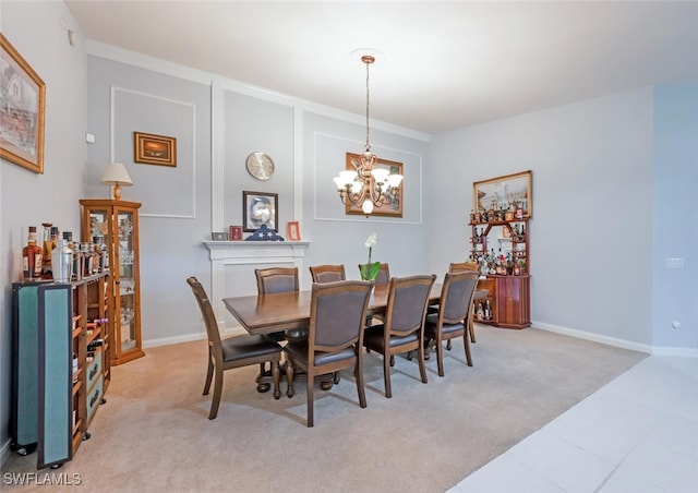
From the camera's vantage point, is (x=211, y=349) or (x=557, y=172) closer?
(x=211, y=349)

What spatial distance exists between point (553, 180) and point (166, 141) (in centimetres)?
509

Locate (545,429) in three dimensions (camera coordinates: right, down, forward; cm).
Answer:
(132, 123, 222)

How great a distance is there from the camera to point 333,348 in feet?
7.77

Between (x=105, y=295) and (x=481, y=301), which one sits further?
(x=481, y=301)

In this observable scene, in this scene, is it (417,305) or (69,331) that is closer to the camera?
(69,331)

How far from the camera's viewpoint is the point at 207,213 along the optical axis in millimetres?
4090

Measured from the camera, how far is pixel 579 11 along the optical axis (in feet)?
8.93

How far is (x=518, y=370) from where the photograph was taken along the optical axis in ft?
10.6

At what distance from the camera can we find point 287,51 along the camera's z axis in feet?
11.3

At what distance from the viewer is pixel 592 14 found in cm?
276

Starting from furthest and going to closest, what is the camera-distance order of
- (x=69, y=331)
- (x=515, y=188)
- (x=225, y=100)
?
(x=515, y=188)
(x=225, y=100)
(x=69, y=331)

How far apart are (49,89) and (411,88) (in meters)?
3.65

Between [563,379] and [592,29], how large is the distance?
316 centimetres

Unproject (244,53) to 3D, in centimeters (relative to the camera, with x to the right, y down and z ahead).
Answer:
(-111, -204, 352)

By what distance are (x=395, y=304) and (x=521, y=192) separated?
3491 millimetres

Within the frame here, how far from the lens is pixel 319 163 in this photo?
5.00 meters

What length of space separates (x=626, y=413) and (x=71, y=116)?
514 cm

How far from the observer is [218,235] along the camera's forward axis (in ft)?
13.4

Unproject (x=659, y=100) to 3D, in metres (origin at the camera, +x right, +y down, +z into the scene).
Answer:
(3.62, -1.70, 3.86)

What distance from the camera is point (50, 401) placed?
1.77m

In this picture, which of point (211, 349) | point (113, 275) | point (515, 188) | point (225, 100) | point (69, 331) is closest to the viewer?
point (69, 331)

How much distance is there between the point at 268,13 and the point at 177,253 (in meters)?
2.68
